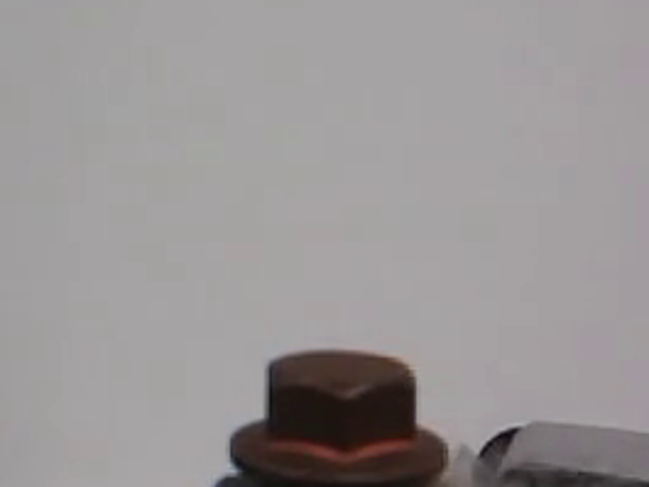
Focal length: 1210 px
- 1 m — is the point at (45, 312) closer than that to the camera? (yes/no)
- Yes.
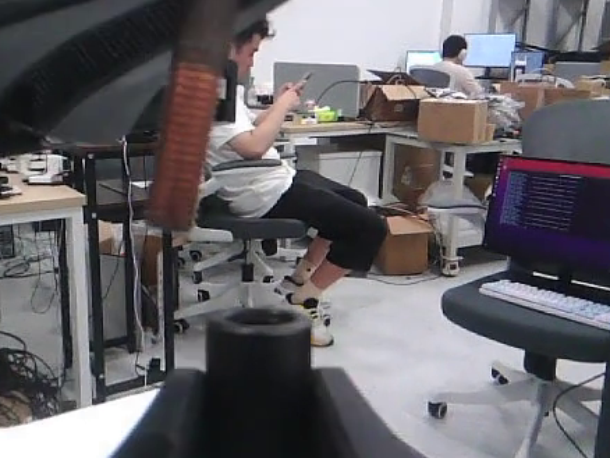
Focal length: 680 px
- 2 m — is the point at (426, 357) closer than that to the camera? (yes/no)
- No.
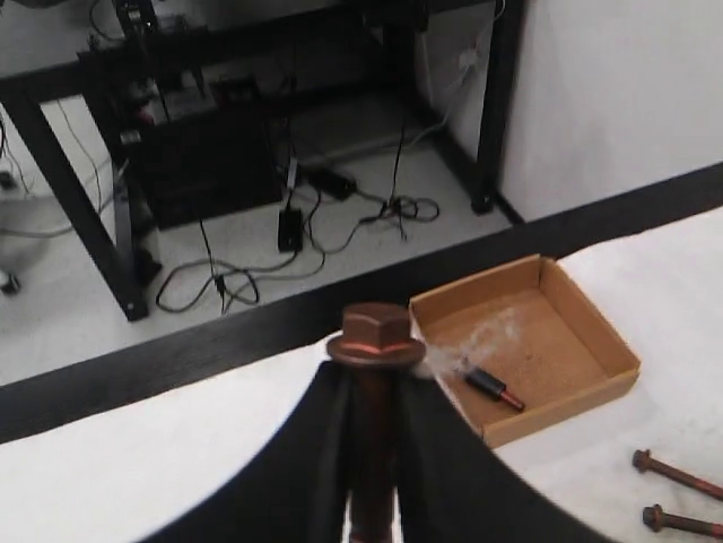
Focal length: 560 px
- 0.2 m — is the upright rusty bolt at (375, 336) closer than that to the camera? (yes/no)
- Yes.
